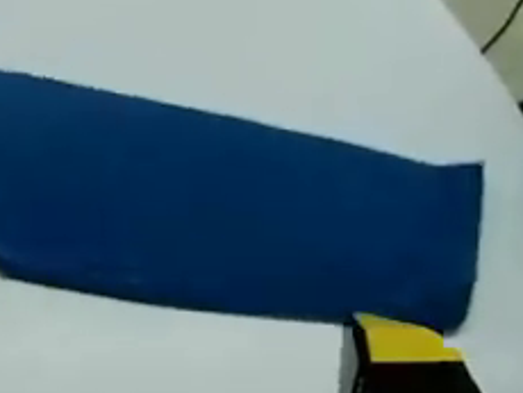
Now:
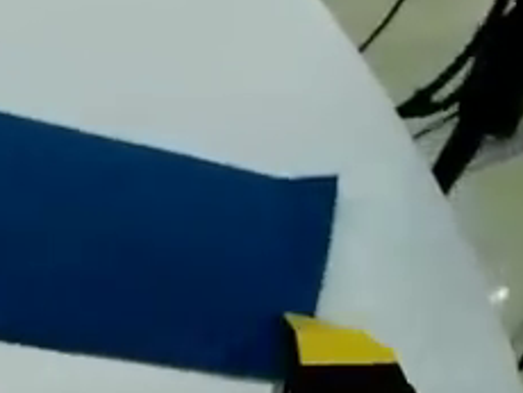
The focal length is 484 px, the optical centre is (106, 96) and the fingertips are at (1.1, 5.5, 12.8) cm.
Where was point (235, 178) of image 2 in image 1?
[390, 164]
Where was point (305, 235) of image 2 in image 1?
[457, 216]
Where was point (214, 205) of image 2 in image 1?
[378, 188]
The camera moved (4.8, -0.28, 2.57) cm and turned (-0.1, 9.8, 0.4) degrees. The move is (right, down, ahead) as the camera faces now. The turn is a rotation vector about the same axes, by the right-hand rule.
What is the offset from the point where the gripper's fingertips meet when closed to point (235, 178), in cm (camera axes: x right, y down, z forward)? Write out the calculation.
Same point in image 1: (390, 164)
Lens distortion: too large to triangulate
Depth by eye ≈ 20.3 cm
Right of the camera ≈ 5.6 cm
Down from the camera ≈ 3.6 cm
Offset = (right, down, depth) − fingertips = (5.6, 3.6, 20.3) − (1.1, 5.5, 12.8) = (4.5, -1.9, 7.5) cm
Between the fingers? no
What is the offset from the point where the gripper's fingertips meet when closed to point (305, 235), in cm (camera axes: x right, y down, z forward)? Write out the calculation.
Same point in image 1: (457, 216)
Lens distortion: too large to triangulate
Depth by eye ≈ 17.6 cm
Right of the camera ≈ 7.9 cm
Down from the camera ≈ 5.6 cm
Offset = (right, down, depth) − fingertips = (7.9, 5.6, 17.6) − (1.1, 5.5, 12.8) = (6.8, 0.1, 4.8) cm
Between the fingers? no
